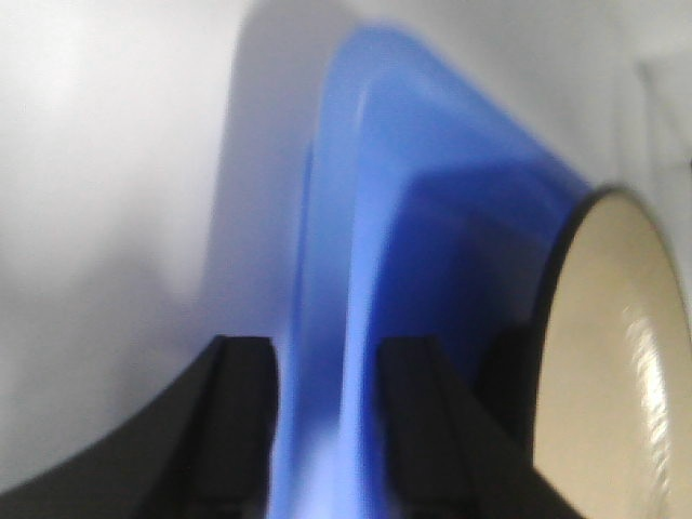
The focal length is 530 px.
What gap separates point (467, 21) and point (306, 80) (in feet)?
0.429

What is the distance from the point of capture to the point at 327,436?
0.419ft

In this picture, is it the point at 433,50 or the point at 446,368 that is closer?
the point at 446,368

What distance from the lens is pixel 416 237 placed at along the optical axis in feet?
0.679

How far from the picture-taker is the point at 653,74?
51.7 centimetres

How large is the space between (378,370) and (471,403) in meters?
0.018

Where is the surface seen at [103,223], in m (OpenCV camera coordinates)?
(-0.052, -0.003, 0.121)

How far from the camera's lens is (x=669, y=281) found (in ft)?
0.860

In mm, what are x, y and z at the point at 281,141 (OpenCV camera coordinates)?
(-16, -29, 164)

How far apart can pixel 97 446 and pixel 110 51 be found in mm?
92

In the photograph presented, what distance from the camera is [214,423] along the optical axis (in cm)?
8.1

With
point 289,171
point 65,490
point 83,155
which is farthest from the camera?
point 289,171

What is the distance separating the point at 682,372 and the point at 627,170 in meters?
0.232

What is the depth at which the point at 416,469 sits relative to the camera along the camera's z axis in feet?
0.229

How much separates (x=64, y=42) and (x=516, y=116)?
23.7 cm

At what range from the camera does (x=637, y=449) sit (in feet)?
0.861

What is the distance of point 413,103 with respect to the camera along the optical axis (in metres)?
0.175

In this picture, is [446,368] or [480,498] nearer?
[480,498]

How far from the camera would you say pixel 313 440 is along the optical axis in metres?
0.128

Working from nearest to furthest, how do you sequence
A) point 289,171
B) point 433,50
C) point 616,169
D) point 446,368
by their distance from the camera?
point 446,368 < point 289,171 < point 433,50 < point 616,169

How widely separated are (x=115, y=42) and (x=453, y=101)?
0.365ft

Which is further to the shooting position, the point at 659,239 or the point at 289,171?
the point at 659,239

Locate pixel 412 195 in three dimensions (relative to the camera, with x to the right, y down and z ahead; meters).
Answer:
(0.030, -0.016, 0.203)
